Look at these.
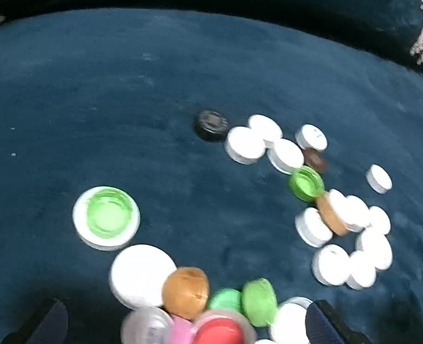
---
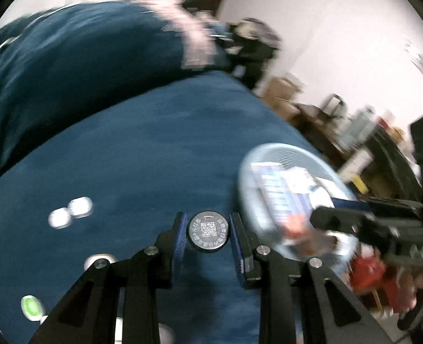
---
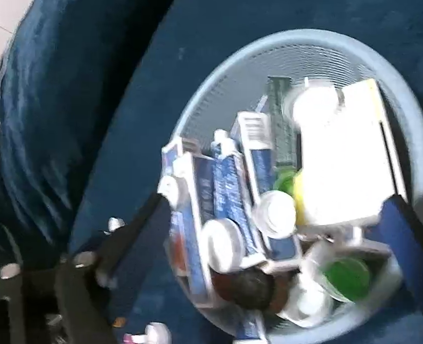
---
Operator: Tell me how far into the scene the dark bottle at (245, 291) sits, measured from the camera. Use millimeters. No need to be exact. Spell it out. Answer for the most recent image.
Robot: one hundred ninety-two millimetres
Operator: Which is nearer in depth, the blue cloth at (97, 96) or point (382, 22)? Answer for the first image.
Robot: the blue cloth at (97, 96)
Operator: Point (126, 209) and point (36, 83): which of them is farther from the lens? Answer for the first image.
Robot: point (36, 83)
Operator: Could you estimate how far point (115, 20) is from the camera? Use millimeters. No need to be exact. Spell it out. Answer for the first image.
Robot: three hundred six millimetres
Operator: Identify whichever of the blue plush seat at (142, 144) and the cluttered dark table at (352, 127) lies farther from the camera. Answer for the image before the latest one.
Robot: the cluttered dark table
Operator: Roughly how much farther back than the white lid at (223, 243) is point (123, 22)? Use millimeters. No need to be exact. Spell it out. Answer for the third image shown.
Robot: three hundred forty-nine millimetres
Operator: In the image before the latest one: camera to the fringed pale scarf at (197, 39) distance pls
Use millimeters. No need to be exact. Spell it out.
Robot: four hundred seventy-nine millimetres
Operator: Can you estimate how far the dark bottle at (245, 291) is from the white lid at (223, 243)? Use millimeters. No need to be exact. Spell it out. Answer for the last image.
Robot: thirty-seven millimetres
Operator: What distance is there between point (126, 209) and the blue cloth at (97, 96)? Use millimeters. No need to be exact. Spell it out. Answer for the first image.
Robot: one hundred fifteen millimetres
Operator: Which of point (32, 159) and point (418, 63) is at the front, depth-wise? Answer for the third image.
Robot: point (418, 63)
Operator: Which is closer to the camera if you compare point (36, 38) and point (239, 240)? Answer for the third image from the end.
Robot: point (239, 240)
